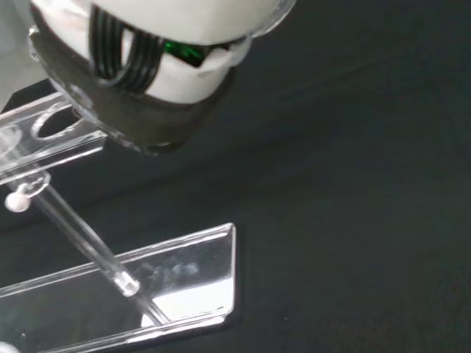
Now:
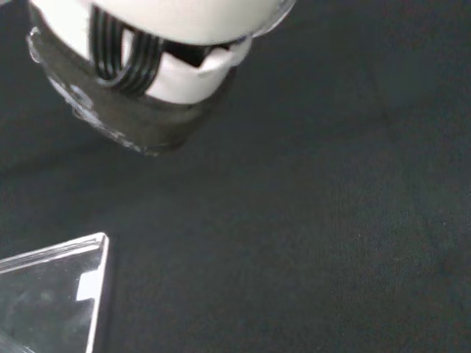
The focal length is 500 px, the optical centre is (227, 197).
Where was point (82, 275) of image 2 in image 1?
[218, 253]
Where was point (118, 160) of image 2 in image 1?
[236, 171]
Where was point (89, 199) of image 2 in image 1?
[216, 200]
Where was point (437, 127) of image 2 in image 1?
out of view
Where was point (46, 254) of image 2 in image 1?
[188, 240]
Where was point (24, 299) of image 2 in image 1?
[175, 271]
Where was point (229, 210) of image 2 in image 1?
[330, 205]
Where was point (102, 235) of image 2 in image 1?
[230, 225]
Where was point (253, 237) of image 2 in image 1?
[352, 223]
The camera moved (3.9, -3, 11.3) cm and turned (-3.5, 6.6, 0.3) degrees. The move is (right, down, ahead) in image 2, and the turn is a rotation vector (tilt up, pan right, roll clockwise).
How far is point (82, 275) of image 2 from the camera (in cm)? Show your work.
Match in image 1: (218, 253)
Lens distortion: small
Corrected for the turn = (218, 253) rotated by (3.5, -6.6, -0.3) degrees = (160, 223)
Parallax in x = 160 - 82 = 78 px
Pixels from centre = 160 - 227 = -67 px
Depth = (focal length · move right - pixels from centre · move ahead) / parallax = (500 · 3.9 - (-67) · 11.3) / 78 = (1950 - (-757.1)) / 78 = 2707.1 / 78 = 34.7 cm
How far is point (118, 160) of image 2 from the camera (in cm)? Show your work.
Match in image 1: (236, 171)
Lens distortion: small
Corrected for the turn = (236, 171) rotated by (3.5, -6.6, -0.3) degrees = (178, 140)
Parallax in x = 178 - 118 = 60 px
Pixels from centre = 178 - 227 = -49 px
Depth = (focal length · move right - pixels from centre · move ahead) / parallax = (500 · 3.9 - (-49) · 11.3) / 60 = (1950 - (-553.7)) / 60 = 2503.7 / 60 = 41.7 cm
